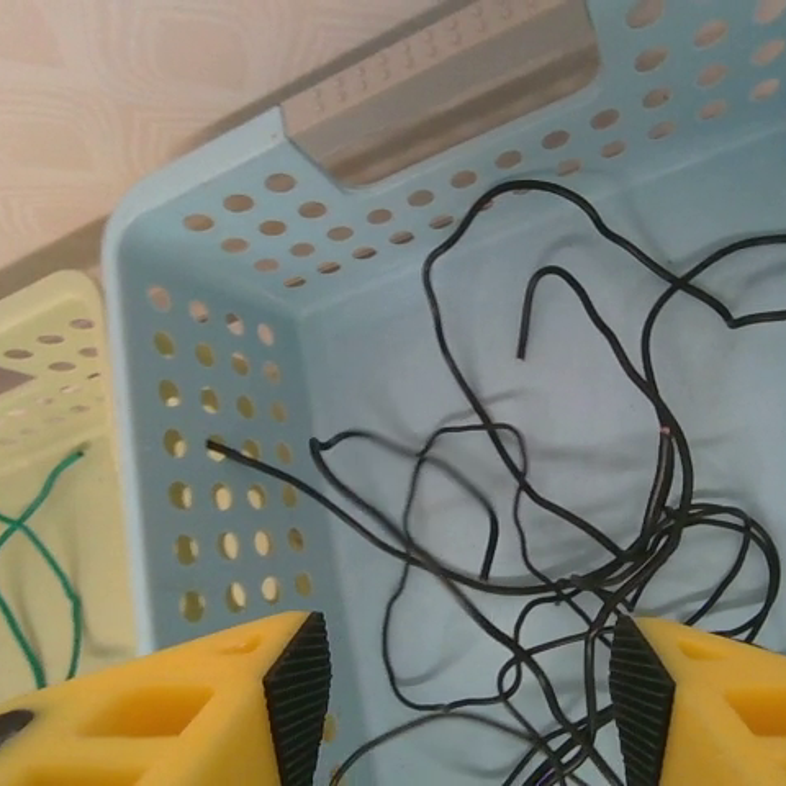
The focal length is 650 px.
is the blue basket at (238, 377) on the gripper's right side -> No
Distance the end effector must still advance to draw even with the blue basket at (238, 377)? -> 0.122 metres
